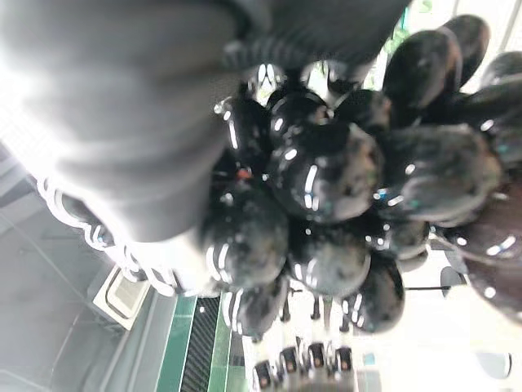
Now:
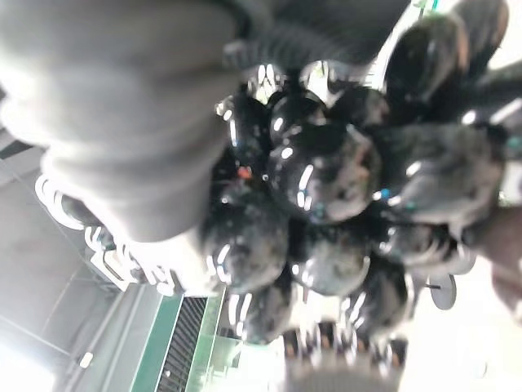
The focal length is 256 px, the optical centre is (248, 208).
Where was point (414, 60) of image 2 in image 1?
moved
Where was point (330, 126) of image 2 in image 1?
on the gripper
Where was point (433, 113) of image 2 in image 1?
on the gripper
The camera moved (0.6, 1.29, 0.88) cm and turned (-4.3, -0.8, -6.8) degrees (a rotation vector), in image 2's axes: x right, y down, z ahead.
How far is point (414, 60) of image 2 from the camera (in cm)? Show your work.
Same point in image 1: it moved, so can't triangulate
Depth ≈ 7.3 cm
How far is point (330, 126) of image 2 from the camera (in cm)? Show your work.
Same point in image 1: it moves with the camera, so can't triangulate
Depth ≈ 6.6 cm
